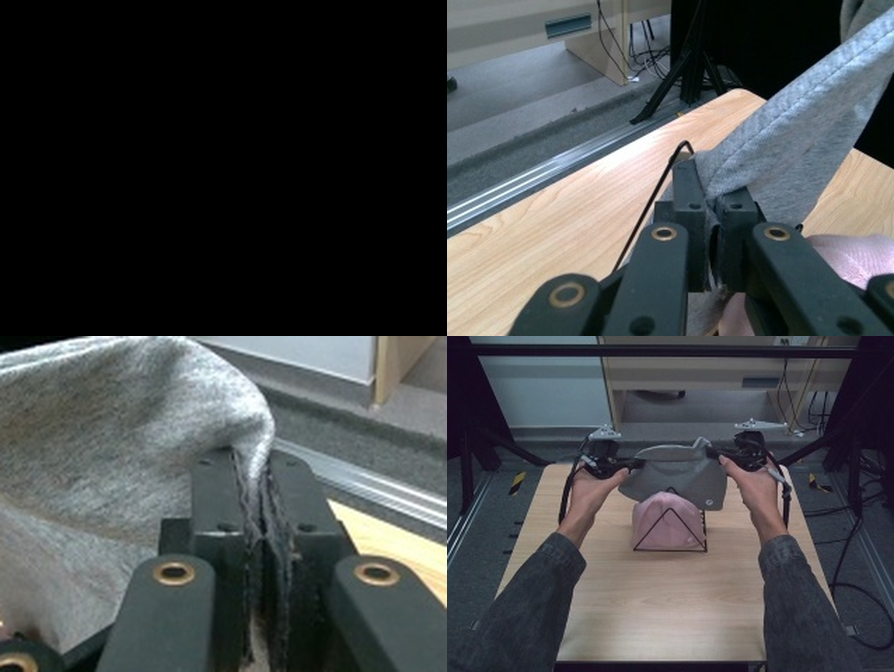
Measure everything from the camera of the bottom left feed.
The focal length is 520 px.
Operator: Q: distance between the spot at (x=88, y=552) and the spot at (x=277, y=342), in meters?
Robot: My estimate is 1.519 m.
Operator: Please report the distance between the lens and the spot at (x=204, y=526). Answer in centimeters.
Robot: The camera is 7.9 cm from the spot at (x=204, y=526).
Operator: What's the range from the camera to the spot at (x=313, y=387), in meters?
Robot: 1.567 m or so.
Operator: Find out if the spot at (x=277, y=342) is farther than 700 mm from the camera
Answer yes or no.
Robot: Yes
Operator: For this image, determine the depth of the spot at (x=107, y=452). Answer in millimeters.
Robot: Depth: 104 mm.
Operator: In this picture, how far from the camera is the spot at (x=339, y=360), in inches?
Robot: Estimated at 57.5 in.
